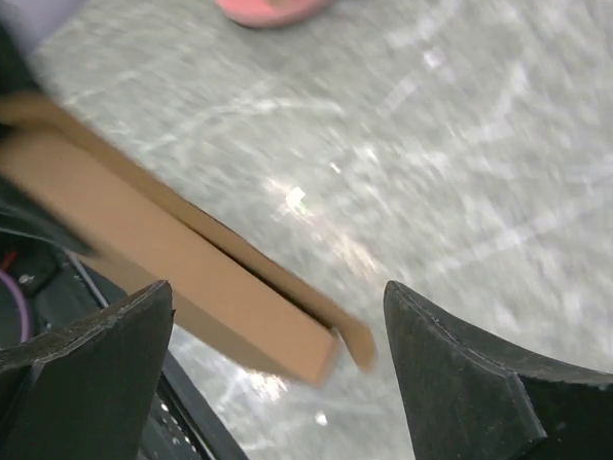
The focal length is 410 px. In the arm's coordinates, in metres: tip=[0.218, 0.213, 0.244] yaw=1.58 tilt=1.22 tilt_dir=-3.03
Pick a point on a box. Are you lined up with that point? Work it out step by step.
Box: pixel (171, 270)
Going straight down, the gripper lands at: (321, 320)
Error right in the picture ≈ -0.066 m
Error up in the picture ≈ 0.021 m
Picture right, in the arm's axes = (cos(yaw), sin(yaw)) = (cos(1.58), sin(1.58)) = (-0.009, 1.000)
Picture up, in the arm's axes = (-sin(yaw), cos(yaw)) = (-1.000, -0.009)
Move = error right × picture right + error up × picture up = -0.066 × (-0.009, 1.000) + 0.021 × (-1.000, -0.009) = (-0.020, -0.066) m
Goal = tip + move = (0.218, 0.213) + (-0.020, -0.066) = (0.198, 0.147) m
Length of the move = √((-0.020)² + (-0.066)²) = 0.069 m
Lined up (within 0.02 m)? 0.069 ≥ 0.02, so no
